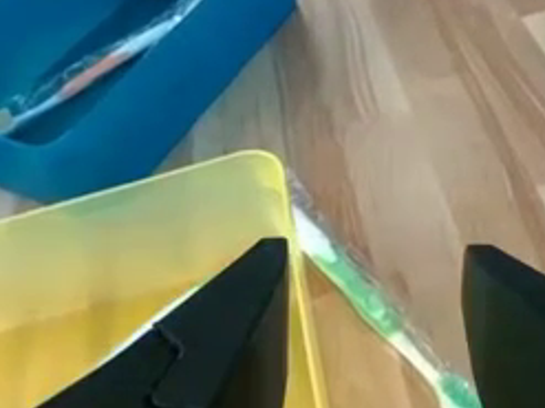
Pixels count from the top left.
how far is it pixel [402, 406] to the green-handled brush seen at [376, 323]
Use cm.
4.0 cm.
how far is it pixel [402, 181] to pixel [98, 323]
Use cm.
17.4 cm.
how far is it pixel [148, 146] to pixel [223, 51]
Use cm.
8.7 cm.
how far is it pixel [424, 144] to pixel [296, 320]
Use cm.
13.1 cm.
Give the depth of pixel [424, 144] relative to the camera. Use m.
0.397 m.
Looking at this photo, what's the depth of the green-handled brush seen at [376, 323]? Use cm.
32.0 cm.
